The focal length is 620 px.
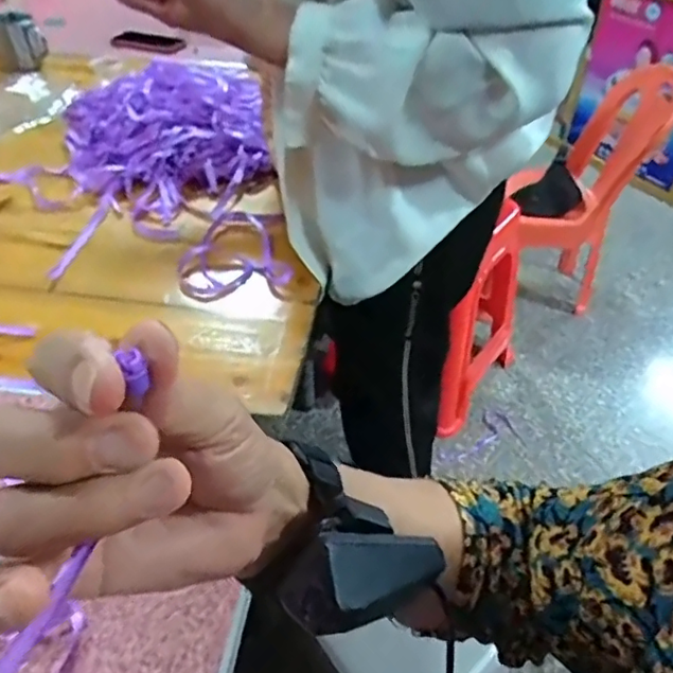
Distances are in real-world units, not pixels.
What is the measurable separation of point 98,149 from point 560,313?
4.503ft

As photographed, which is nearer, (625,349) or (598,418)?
(598,418)

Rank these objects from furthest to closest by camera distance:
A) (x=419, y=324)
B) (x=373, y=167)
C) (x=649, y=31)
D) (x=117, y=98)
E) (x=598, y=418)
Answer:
(x=649, y=31)
(x=598, y=418)
(x=117, y=98)
(x=419, y=324)
(x=373, y=167)

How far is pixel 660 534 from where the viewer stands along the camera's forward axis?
9.82 inches

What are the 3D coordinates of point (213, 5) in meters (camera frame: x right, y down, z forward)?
(-0.098, -0.263, 0.509)

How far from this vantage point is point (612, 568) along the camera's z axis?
0.27m

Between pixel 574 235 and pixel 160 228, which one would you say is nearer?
pixel 160 228

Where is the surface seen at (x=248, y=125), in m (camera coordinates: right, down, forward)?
(-0.121, -0.291, 0.874)

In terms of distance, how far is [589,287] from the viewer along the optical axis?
6.281ft

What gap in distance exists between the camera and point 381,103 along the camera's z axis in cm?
50.0

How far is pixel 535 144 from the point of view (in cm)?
59.0

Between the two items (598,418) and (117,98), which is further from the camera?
(598,418)

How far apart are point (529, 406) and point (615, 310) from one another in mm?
524

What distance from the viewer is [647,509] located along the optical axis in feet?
0.86

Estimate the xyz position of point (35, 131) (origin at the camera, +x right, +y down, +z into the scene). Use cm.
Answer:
(-44.4, -30.1, 94.3)

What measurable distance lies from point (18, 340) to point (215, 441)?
0.47 metres

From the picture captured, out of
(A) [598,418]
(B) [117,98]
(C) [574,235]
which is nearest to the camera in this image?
(B) [117,98]

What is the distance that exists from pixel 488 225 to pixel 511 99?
26.9cm

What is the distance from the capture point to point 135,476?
6.60 inches

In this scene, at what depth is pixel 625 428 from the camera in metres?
1.47

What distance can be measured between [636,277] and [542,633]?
1904 millimetres

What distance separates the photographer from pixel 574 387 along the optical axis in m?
1.59
